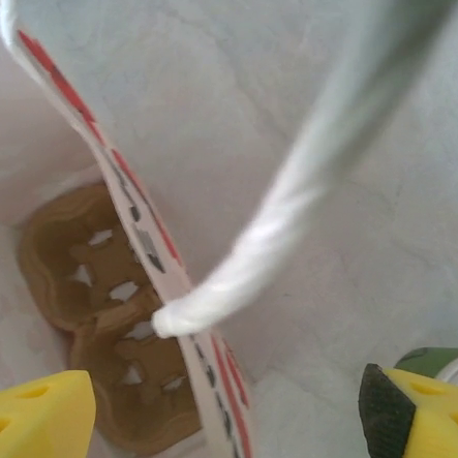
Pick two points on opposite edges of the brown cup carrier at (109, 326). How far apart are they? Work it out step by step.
Physical span ≈ 22.7 cm
Opposite edges: (50, 202), (167, 447)
Apparent span = √((167 − 50)² + (447 − 202)²) = 272 px
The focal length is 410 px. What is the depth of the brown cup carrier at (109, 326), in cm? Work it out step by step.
Depth = focal length × physical span / apparent span = 410 × 22.7 / 272 = 34.2 cm
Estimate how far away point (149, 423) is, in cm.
33.1
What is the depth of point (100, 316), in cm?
34.1
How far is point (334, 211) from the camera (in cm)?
34.7
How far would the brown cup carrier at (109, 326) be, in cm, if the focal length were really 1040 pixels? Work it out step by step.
Depth = focal length × physical span / apparent span = 1040 × 22.7 / 272 = 86.8 cm
